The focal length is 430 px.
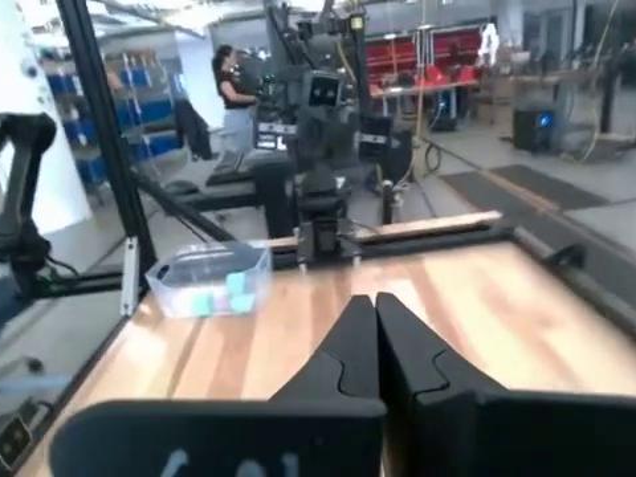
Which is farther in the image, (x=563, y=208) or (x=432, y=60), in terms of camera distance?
(x=432, y=60)

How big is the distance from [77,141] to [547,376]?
399.0 centimetres

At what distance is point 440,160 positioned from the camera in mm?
4168

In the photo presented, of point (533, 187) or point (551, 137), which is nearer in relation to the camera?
point (533, 187)

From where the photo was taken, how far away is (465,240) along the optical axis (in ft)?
2.756

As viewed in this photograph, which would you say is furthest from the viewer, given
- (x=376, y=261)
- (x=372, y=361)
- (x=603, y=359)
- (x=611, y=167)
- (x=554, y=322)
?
(x=611, y=167)

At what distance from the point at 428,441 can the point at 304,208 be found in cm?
75.3

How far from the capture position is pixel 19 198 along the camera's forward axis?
2.611 ft

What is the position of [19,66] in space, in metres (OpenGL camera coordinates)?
(-2.314, 1.330, -3.318)

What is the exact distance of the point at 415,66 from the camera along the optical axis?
413.9cm

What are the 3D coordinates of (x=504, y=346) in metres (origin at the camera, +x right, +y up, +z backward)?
(0.237, -0.137, -0.541)

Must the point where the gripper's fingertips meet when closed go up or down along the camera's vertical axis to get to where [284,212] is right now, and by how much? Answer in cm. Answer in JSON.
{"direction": "up", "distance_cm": 8.9}

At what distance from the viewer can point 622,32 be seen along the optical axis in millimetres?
3510

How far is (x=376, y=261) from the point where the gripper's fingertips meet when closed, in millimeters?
708

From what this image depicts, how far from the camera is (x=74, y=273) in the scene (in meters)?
0.866

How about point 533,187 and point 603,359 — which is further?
point 533,187

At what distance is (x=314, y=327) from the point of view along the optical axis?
622 millimetres

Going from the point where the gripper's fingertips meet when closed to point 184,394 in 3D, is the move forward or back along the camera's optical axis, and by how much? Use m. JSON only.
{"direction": "forward", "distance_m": 0.411}

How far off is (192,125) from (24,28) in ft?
5.025

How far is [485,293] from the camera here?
0.664 m

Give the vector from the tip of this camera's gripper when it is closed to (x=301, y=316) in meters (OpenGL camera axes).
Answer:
(-0.036, -0.099, -0.547)

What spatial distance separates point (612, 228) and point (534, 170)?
1.250m

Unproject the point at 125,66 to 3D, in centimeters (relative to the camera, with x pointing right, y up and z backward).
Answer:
(-167.1, 148.8, -371.9)

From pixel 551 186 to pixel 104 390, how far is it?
3654 millimetres

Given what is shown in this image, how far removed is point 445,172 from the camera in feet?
13.109

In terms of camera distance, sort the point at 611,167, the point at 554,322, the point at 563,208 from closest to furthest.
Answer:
the point at 554,322, the point at 563,208, the point at 611,167

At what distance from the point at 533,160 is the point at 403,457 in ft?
14.824
